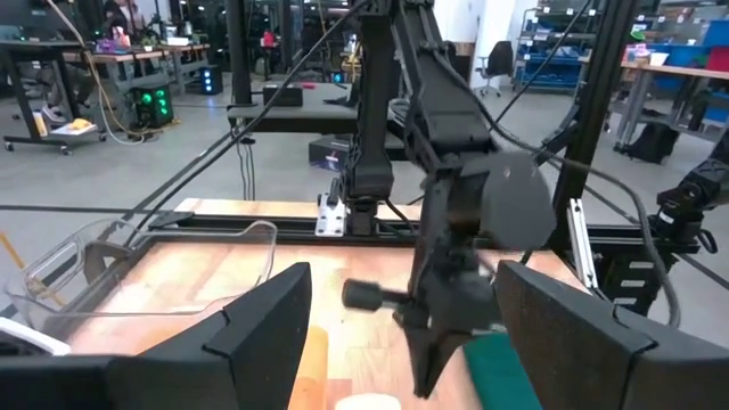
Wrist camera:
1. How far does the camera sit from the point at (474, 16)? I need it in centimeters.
430.6 centimeters.
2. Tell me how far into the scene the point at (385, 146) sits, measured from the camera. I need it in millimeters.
609 millimeters.
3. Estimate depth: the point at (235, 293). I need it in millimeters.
528 millimeters.
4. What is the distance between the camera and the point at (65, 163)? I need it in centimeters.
309.3 centimeters.
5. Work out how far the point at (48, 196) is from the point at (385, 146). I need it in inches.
117.0 inches.
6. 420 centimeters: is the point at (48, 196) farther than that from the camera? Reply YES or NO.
NO.
